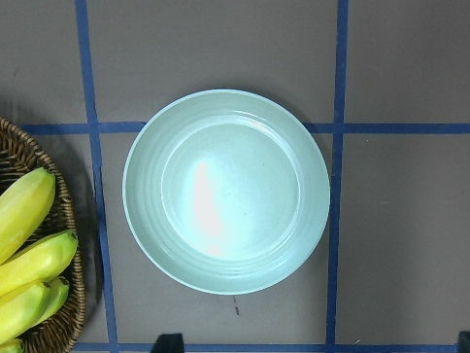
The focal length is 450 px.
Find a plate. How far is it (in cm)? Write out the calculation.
Position in the image: (226, 180)
Endpoints: (122, 192), (329, 192)
Apparent size = 329 − 122 = 207 px
Real size ≈ 19.8 cm
Distance from the camera = focal length × real size / apparent size = 450 × 19.8 / 207 = 43.0 cm
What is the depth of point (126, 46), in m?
0.42
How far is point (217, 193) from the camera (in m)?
0.45
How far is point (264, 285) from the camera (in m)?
0.46
